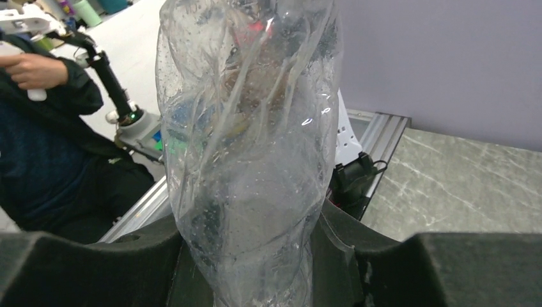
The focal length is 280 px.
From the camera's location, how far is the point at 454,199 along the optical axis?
1.858 ft

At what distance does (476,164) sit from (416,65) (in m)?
0.26

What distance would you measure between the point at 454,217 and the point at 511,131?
0.26m

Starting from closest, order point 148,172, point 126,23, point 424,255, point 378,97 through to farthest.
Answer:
point 424,255
point 378,97
point 148,172
point 126,23

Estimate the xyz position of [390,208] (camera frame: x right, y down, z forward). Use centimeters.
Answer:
(24.3, 12.1, 58.9)

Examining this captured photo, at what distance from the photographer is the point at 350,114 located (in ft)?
2.71

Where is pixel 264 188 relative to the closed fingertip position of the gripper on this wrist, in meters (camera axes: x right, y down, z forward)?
(0.002, -0.008, -0.068)

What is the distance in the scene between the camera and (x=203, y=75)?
0.08 m

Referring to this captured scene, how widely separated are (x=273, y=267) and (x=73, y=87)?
2.954 feet

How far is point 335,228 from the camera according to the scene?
8.4 centimetres

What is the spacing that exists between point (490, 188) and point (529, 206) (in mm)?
65

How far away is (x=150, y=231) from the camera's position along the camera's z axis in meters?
0.08

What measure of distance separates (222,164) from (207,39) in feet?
0.12

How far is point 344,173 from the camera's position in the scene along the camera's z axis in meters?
0.51

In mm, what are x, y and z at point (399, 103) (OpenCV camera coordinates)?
(331, -131, 740)

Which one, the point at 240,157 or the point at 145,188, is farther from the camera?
the point at 145,188

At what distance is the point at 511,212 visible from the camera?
0.52 m

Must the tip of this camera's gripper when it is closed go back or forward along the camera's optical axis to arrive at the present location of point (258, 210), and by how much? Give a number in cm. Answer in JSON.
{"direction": "back", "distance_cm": 6.8}

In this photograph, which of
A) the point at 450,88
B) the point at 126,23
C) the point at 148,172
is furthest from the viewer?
the point at 126,23

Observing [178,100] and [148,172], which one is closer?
[178,100]

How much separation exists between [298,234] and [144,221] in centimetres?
77.8

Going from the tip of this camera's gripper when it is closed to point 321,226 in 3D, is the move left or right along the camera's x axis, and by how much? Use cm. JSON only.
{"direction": "right", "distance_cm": 2.0}

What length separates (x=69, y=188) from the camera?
0.88 m

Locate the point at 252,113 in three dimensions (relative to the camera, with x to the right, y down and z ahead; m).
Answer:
(-0.007, -0.011, 0.082)

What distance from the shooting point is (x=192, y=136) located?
82 mm

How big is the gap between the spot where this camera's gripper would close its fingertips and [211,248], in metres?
0.07

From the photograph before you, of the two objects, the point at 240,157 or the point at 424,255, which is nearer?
the point at 424,255
